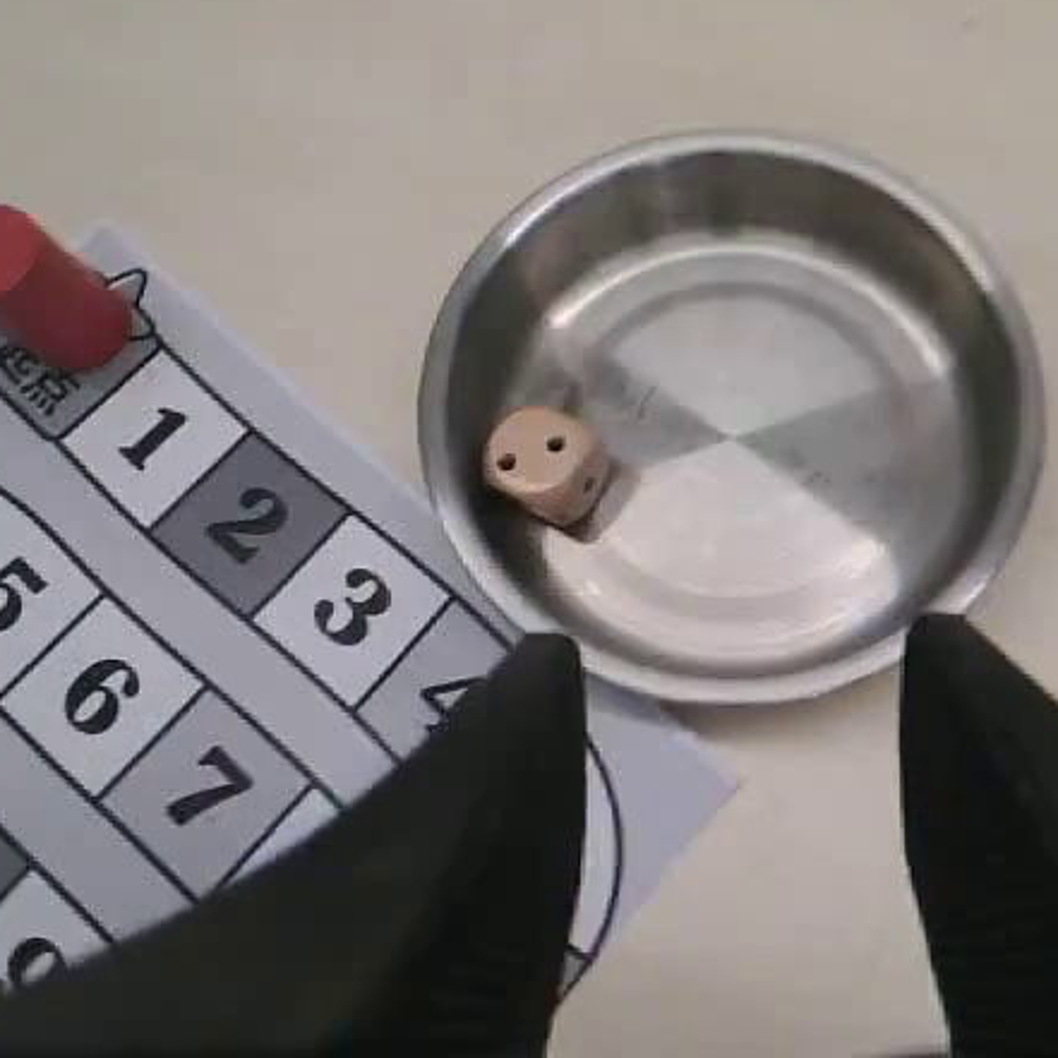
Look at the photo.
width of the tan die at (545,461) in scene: 4.0 cm
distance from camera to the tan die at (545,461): 35.2 cm
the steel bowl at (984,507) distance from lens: 34.5 cm
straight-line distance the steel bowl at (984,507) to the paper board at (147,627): 25.6 cm
